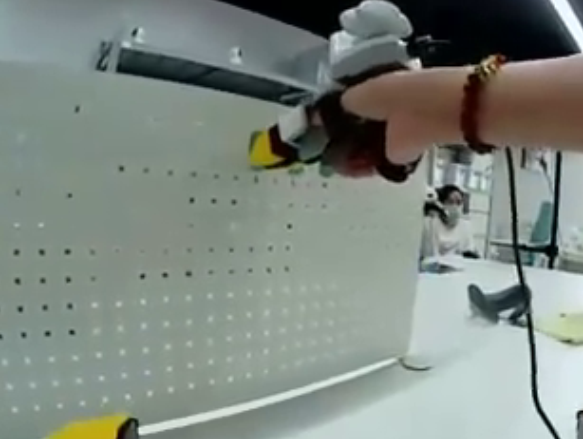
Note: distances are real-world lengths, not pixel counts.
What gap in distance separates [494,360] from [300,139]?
557mm

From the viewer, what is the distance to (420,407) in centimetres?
47.5

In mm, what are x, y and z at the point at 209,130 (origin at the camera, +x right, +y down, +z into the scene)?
(-88, -93, 412)

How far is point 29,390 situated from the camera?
0.310m

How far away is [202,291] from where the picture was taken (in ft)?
1.389

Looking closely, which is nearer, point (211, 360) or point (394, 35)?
point (394, 35)

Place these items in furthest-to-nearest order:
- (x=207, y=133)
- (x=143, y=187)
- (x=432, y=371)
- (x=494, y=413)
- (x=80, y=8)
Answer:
1. (x=80, y=8)
2. (x=432, y=371)
3. (x=494, y=413)
4. (x=207, y=133)
5. (x=143, y=187)

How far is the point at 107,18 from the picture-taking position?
7.875 feet

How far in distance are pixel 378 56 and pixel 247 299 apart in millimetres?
299

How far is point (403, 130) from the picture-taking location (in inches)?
10.87

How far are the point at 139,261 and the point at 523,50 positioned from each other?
469.2 cm

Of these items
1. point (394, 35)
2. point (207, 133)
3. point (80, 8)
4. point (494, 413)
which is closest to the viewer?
point (394, 35)

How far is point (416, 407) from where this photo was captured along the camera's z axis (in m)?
0.475

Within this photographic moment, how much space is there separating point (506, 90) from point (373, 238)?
15.03 inches

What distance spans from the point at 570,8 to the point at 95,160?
3.145 m

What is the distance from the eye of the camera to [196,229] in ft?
1.359

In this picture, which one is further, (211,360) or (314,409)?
(314,409)

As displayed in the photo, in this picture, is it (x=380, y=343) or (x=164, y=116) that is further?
(x=380, y=343)

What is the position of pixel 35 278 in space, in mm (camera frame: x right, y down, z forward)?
(-241, 51, 316)

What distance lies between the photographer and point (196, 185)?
1.347ft

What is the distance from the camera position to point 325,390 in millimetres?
528

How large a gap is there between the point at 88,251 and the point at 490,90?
0.359 meters

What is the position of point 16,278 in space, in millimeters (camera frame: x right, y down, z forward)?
(-257, 50, 305)
